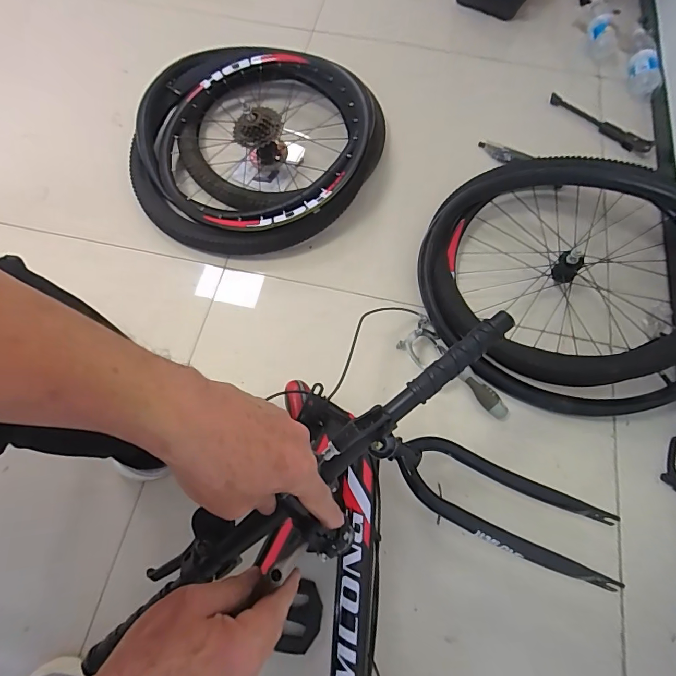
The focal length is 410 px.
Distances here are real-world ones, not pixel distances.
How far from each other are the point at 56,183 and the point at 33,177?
64 mm

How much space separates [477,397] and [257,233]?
1.733 ft

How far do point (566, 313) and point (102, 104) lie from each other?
1.214 metres

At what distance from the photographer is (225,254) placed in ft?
2.908

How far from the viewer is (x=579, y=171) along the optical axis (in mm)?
787

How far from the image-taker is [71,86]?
1128 mm

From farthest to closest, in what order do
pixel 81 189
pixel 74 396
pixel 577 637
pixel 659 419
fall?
pixel 81 189 > pixel 659 419 > pixel 577 637 > pixel 74 396

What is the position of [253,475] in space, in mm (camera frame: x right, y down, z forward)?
(-54, 87, 264)

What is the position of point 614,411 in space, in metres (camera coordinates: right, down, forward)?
(0.472, 0.125, 0.709)

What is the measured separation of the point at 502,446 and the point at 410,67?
3.300 feet

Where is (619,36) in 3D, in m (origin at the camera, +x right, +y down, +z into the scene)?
(0.727, -0.777, 1.070)

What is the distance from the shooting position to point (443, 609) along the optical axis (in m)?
0.650

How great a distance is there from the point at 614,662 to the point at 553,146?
3.487 feet

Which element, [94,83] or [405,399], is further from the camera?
[94,83]

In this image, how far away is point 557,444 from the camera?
744 mm

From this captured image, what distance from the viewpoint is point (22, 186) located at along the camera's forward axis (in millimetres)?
1072

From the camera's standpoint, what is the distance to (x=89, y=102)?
1077 mm

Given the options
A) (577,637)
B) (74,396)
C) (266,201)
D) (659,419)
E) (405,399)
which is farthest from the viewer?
(266,201)

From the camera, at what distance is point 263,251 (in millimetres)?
847

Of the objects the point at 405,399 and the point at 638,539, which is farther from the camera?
the point at 638,539

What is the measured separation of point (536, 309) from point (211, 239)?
67.8 centimetres

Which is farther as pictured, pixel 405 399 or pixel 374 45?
pixel 374 45

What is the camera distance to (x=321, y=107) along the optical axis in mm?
1045
